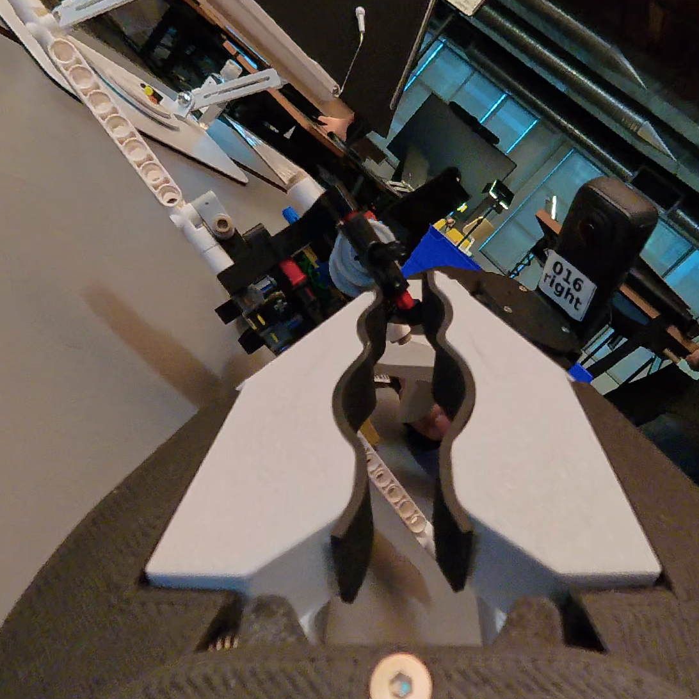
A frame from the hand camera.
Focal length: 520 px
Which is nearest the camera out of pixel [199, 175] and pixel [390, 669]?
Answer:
The closer one is pixel [390, 669].
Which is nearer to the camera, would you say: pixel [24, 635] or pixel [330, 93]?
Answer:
Pixel [24, 635] is the nearer one.
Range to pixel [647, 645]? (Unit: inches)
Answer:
About 2.1 inches from the camera.
